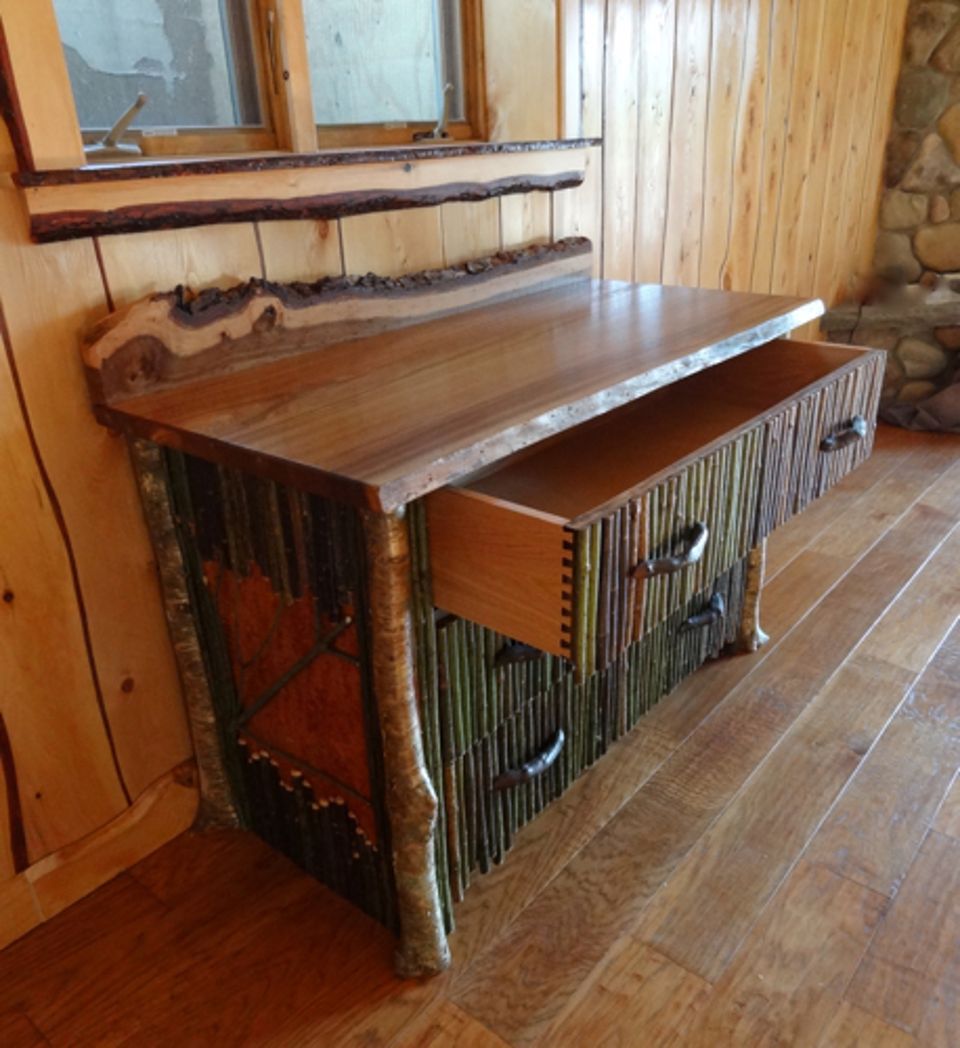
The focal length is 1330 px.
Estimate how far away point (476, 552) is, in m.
2.110
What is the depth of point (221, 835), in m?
2.786
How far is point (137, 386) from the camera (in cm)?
231.9
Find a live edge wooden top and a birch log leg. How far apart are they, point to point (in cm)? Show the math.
Live edge wooden top: at (455, 386), depth ≈ 232.5 cm
Birch log leg: at (405, 749), depth ≈ 223.5 cm
Offset in the image plane ≈ 62.3 cm
Depth offset = 232.5 - 223.5 = 9.0 cm
Total distance = √(offset in the image plane² + depth offset²) = √(62.3² + 9.0²) = 62.9 cm
